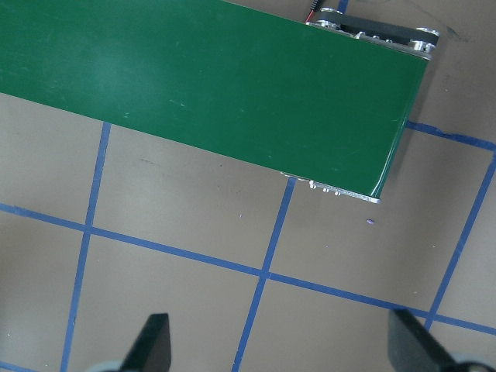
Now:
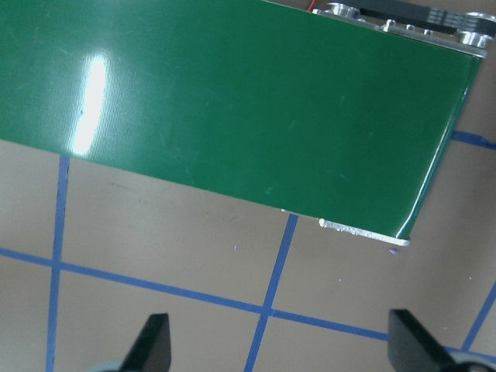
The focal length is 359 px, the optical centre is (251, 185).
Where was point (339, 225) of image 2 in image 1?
[325, 186]
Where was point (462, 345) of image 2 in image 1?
[430, 308]
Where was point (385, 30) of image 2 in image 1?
[357, 38]
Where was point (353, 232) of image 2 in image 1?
[336, 191]
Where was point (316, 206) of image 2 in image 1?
[306, 168]
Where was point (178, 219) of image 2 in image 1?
[194, 191]
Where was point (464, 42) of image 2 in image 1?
[415, 48]
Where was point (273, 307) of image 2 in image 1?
[270, 270]
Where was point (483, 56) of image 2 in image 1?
[429, 59]
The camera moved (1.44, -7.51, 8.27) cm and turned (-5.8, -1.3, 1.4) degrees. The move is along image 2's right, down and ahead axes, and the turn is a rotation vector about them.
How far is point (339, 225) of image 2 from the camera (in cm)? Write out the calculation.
In image 1: (325, 186)
Lens distortion: small
Corrected for the turn = (325, 186) rotated by (5.8, 1.3, -1.4) degrees = (333, 148)
Parallax in y = 148 - 225 = -77 px
Pixels from centre = 148 - 185 = -37 px
Depth = (focal length * move down - pixels from centre * move ahead) / parallax = (359 * (-7.51) - (-37) * 8.27) / (-77) = (-2696.09 - (-305.99)) / (-77) = -2390.1 / (-77) = 31.0 cm
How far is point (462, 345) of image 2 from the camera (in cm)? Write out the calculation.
In image 1: (430, 308)
Lens distortion: small
Corrected for the turn = (430, 308) rotated by (5.8, 1.3, -1.4) degrees = (438, 265)
Parallax in y = 265 - 345 = -80 px
Pixels from centre = 265 - 185 = 80 px
Depth = (focal length * move down - pixels from centre * move ahead) / parallax = (359 * (-7.51) - 80 * 8.27) / (-80) = (-2696.09 - 661.6) / (-80) = -3357.69 / (-80) = 42.0 cm
